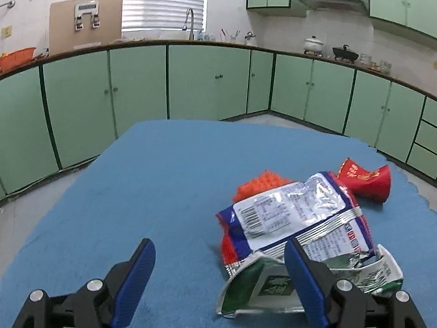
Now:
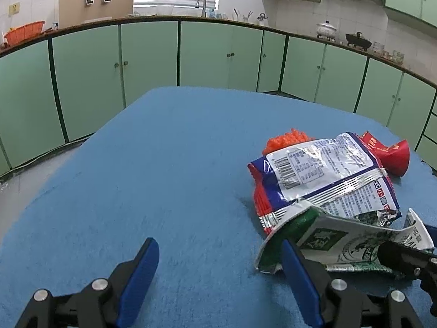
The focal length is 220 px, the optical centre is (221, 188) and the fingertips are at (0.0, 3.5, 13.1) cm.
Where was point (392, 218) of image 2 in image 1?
[365, 258]
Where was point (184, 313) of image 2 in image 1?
out of view
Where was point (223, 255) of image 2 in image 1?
[191, 301]
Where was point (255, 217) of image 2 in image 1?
[222, 265]
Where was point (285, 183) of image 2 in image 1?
[250, 232]
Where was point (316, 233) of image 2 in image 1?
[270, 280]
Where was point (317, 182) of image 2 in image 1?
[283, 231]
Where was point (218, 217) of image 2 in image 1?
[188, 264]
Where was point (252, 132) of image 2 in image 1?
[229, 171]
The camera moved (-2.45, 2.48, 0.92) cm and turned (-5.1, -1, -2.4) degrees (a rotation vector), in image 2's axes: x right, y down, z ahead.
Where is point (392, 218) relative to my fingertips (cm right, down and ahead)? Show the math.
In image 1: (365, 258)
Lens distortion: too large to triangulate
Estimated depth ≈ 14.1 cm
Right of the camera ≈ 14.4 cm
Down from the camera ≈ 2.6 cm
Offset = (right, down, depth) − fingertips = (14.4, 2.6, 14.1) − (0.0, 3.5, 13.1) = (14.4, -0.9, 1.0) cm
Between the fingers? no
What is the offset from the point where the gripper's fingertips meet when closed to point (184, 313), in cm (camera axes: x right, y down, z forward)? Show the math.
In image 1: out of view, so can't triangulate
Estimated depth ≈ 11.1 cm
Right of the camera ≈ -2.1 cm
Down from the camera ≈ 7.2 cm
Offset = (right, down, depth) − fingertips = (-2.1, 7.2, 11.1) − (0.0, 3.5, 13.1) = (-2.1, 3.7, -2.0) cm
Between the fingers? no
